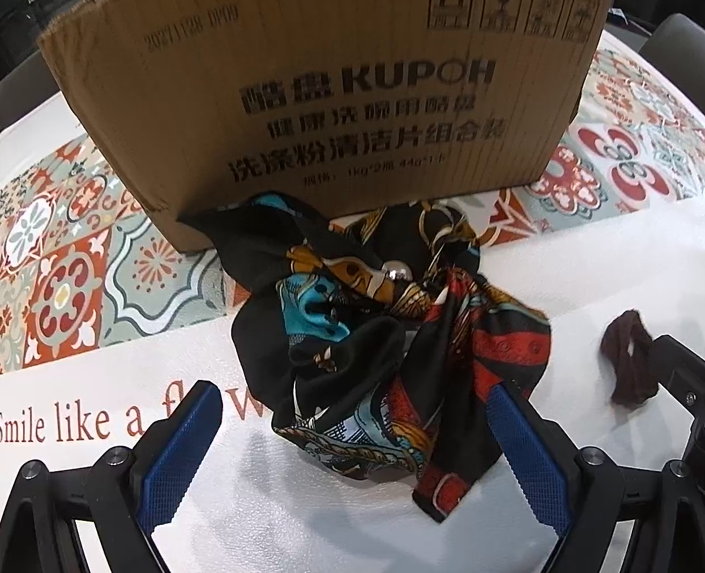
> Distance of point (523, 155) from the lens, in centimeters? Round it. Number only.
17
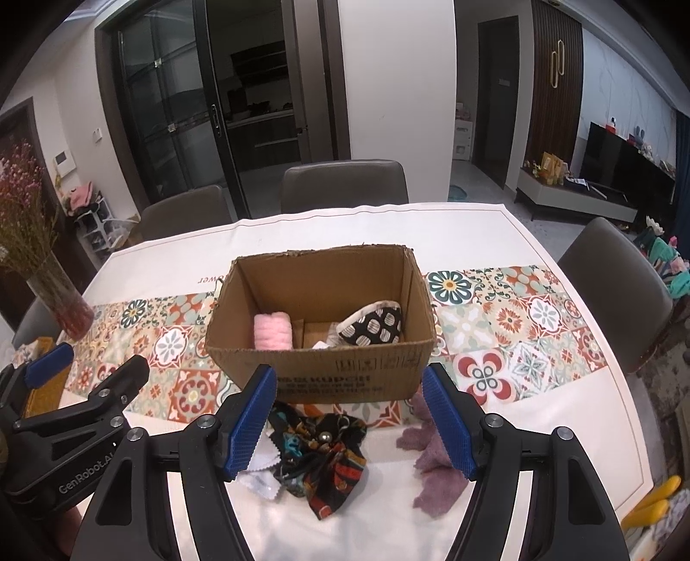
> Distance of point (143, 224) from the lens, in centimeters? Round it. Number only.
72
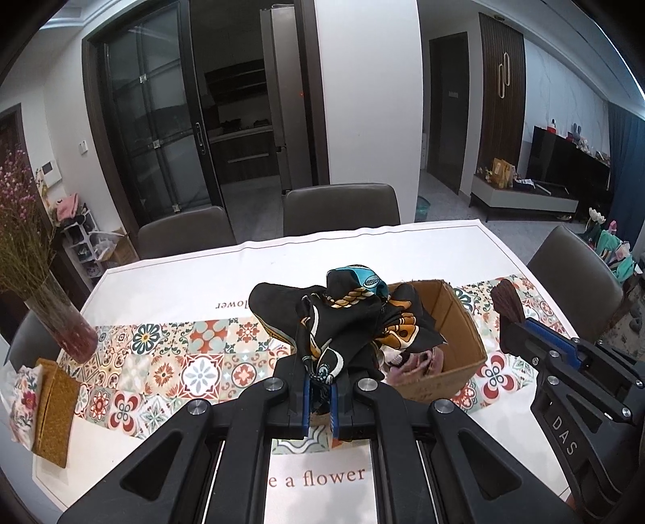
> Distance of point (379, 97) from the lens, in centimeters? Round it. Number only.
112
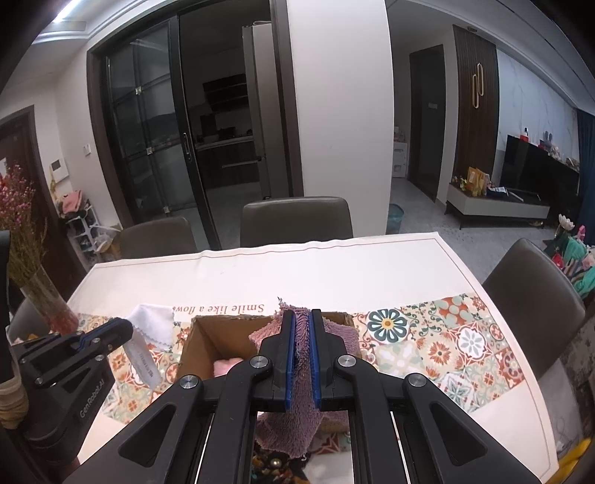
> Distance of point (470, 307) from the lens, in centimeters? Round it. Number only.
46
